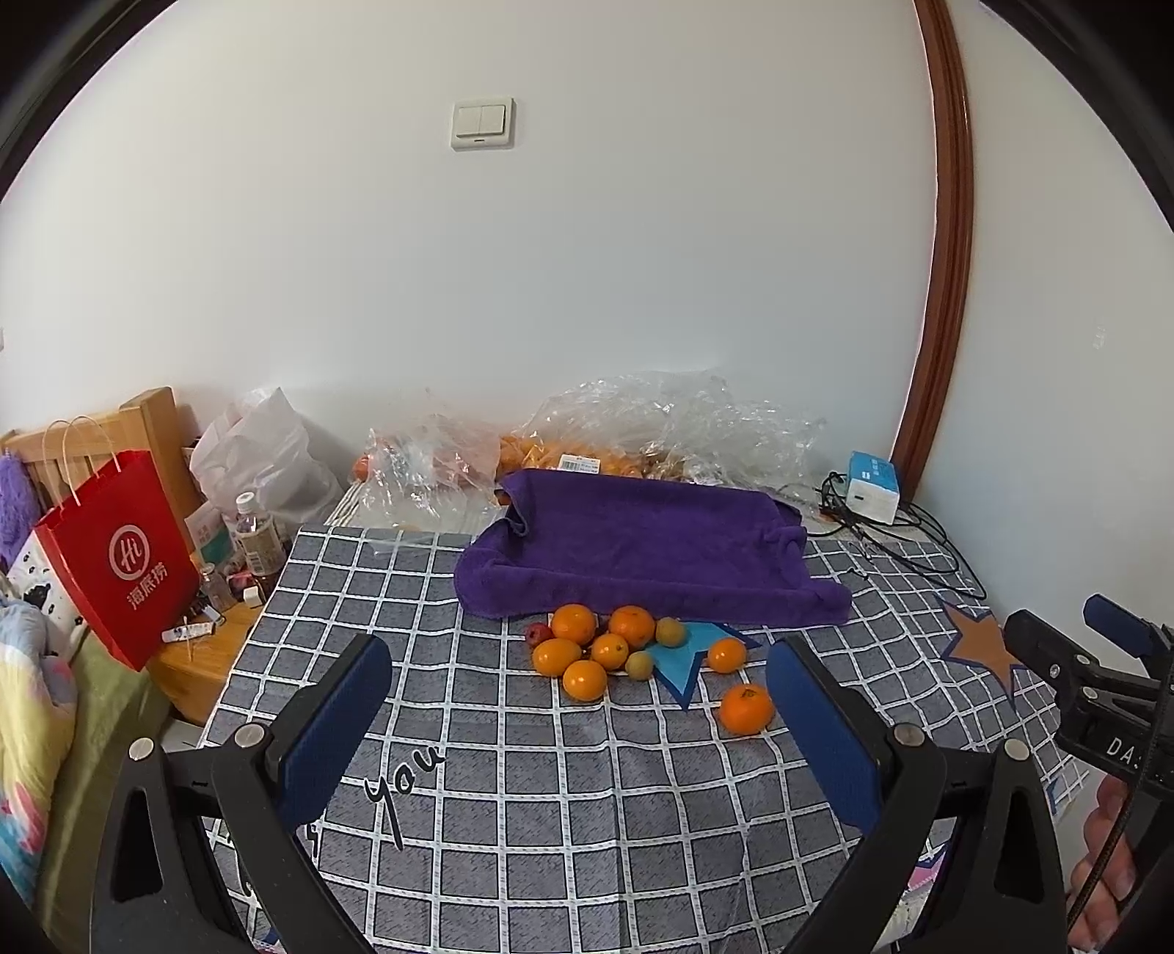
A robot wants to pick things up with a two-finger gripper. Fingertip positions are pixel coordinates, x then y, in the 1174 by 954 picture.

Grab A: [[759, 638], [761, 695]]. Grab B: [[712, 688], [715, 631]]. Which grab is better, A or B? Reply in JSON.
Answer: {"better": "B", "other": "misses"}

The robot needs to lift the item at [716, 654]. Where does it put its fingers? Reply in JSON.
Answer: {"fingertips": [[690, 654], [756, 658]]}

